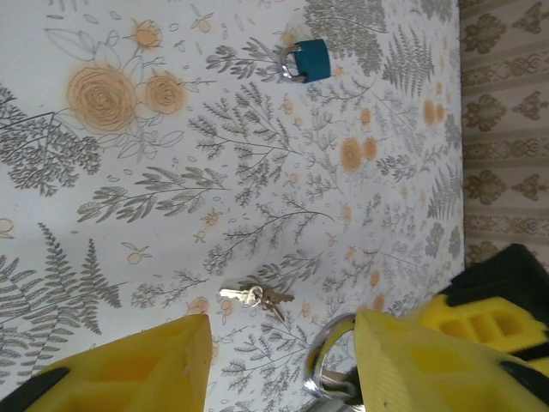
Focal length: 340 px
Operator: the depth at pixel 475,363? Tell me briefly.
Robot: Looking through the camera, pixel 475,363 is about 63 millimetres away.
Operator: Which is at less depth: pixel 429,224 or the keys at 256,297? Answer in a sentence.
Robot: In the comparison between pixel 429,224 and the keys at 256,297, the closer to the camera is the keys at 256,297.
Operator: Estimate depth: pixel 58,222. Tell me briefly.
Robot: Pixel 58,222 has a depth from the camera of 194 millimetres.
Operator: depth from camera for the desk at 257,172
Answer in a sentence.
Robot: Looking through the camera, the desk at 257,172 is about 293 millimetres away.
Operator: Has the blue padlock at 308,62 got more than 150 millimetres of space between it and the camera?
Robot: Yes.
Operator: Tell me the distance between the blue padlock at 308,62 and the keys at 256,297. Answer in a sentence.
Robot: The Euclidean distance from the blue padlock at 308,62 to the keys at 256,297 measures 220 millimetres.
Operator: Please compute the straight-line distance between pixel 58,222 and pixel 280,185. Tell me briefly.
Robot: The estimated distance from pixel 280,185 to pixel 58,222 is 179 millimetres.
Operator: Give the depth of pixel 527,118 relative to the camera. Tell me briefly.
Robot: Along the camera's viewing axis, pixel 527,118 is 576 millimetres out.
